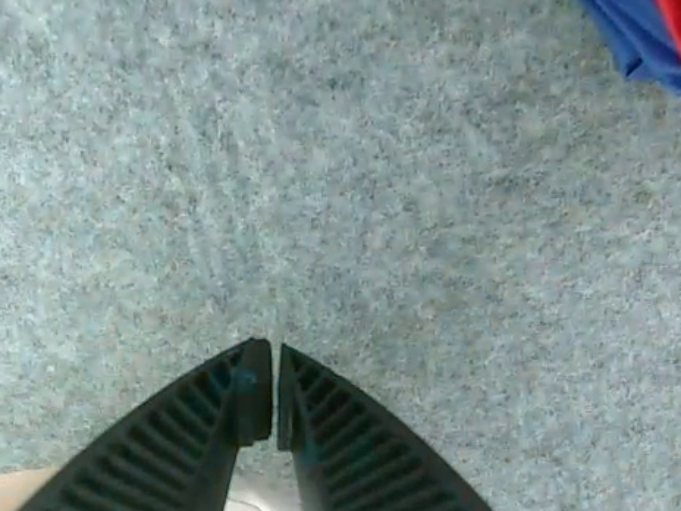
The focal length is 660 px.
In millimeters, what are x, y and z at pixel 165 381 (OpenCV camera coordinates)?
(-61, 44, 230)

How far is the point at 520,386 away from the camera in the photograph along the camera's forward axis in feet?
0.761

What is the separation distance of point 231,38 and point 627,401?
17.9cm

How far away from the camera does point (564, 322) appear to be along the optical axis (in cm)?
22.4

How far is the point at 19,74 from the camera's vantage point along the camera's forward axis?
0.192 m

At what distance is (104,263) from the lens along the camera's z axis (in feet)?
0.709

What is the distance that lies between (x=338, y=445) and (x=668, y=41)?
130mm

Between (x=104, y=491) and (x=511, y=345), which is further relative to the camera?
(x=511, y=345)

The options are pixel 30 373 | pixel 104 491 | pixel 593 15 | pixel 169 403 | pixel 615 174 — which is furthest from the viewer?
pixel 30 373

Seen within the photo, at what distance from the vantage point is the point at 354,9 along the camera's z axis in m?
0.185

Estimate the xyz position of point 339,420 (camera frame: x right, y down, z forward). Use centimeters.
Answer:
(0.0, 2.8, 11.1)

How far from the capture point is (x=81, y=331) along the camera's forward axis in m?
0.226

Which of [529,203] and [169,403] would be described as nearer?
[169,403]

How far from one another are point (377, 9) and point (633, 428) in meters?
0.169

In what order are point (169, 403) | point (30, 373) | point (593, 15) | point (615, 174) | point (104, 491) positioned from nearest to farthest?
point (104, 491) → point (169, 403) → point (593, 15) → point (615, 174) → point (30, 373)

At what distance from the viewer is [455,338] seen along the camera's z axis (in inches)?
8.85

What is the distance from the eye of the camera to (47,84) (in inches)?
7.60

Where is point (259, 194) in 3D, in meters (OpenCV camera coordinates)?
(-0.026, -0.019, 0.207)

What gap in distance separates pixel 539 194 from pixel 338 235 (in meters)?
0.064

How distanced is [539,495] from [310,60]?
0.590 ft

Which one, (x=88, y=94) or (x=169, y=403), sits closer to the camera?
(x=169, y=403)

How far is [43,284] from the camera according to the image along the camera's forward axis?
22.0 centimetres

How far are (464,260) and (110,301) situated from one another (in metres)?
0.118
